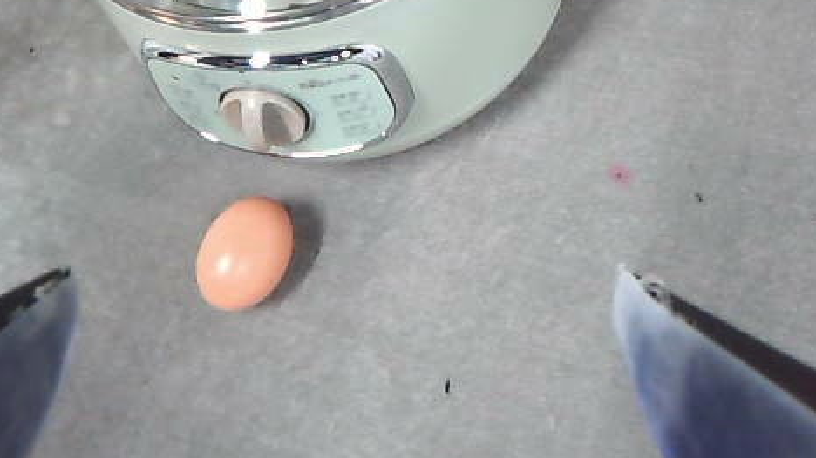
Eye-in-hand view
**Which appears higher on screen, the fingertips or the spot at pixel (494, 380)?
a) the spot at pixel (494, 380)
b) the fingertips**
b)

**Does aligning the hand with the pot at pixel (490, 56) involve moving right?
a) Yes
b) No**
a)

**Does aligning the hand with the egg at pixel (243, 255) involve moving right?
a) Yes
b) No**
b)

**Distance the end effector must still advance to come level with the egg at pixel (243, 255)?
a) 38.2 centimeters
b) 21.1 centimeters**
b)

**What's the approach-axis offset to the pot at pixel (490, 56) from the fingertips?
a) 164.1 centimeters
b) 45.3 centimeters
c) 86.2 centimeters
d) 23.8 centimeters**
d)

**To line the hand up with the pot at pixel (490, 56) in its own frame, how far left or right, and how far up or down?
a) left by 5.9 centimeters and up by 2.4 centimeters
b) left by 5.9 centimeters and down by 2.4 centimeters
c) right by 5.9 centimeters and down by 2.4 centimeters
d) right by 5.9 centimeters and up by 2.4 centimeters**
c)

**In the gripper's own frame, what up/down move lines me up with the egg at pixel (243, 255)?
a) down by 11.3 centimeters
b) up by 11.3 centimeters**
a)

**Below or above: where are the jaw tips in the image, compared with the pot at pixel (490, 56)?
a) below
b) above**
a)

